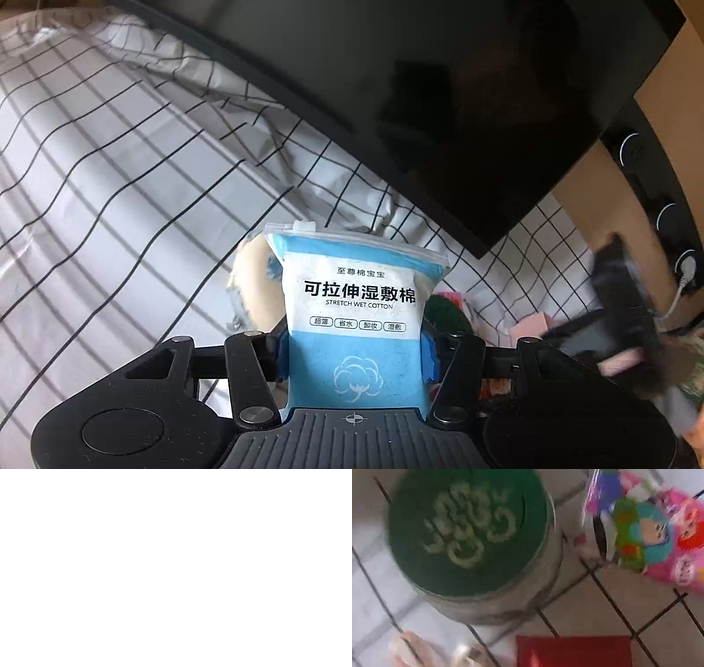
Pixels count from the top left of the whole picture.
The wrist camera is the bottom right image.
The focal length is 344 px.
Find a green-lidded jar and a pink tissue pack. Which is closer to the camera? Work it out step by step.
Green-lidded jar: pixel (468, 519), depth ≈ 12.1 cm
Pink tissue pack: pixel (670, 538), depth ≈ 18.4 cm
Depths: 12.1 < 18.4
Closer to the camera: green-lidded jar
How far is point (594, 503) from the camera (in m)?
0.181
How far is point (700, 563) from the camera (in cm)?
18.4
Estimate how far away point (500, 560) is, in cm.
12.1
